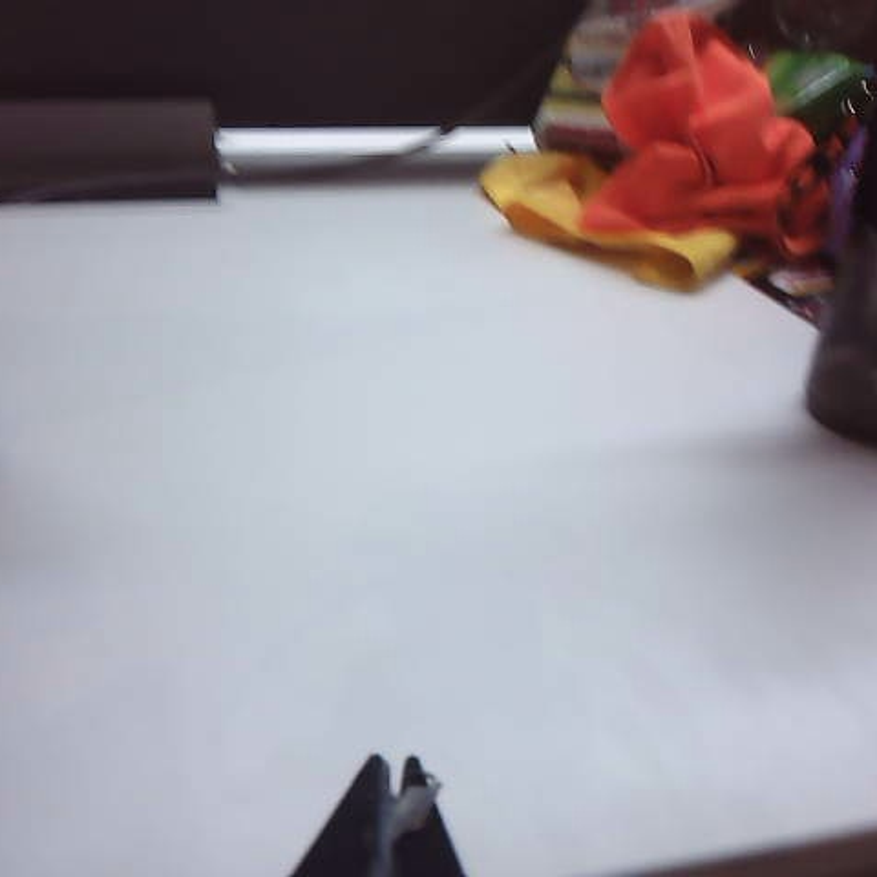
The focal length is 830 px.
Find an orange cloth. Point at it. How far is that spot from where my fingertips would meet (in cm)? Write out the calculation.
Where the fingertips would meet: pixel (387, 759), depth ~ 9.6 cm
Orange cloth: pixel (687, 101), depth ~ 58.3 cm
Ahead = object depth - fingertip depth = 58.3 - 9.6 = 48.7 cm
Right of the fingertips ~ 16.4 cm
Down from the fingertips ~ -27.1 cm
Straight-line distance = sqrt(ahead**2 + right**2 + down**2) = sqrt(48.7**2 + 16.4**2 + (-27.1)**2) = 58.1 cm
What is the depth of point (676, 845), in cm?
22.6
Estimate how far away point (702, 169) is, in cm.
58.7
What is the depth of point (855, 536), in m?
0.337
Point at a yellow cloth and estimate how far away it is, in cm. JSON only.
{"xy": [538, 190], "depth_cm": 64.6}
